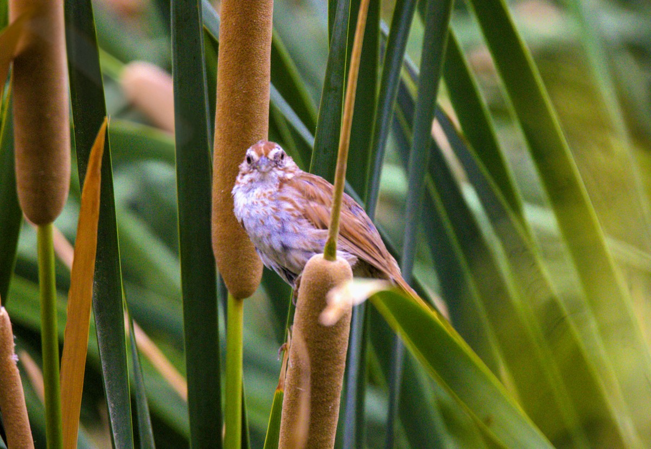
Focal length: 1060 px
Operator: Along the viewing direction, how far away is the green stem at (49,337)? In m, please. Return JSON.
Robot: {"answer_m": 0.38}
Operator: Wider than 0.07 m? I mean the song sparrow. Return JSON.
Robot: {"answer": false}
Operator: Could you tell me the width of the brown cattail head at (316,355)? In m, please. Return JSON.
Robot: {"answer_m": 0.02}
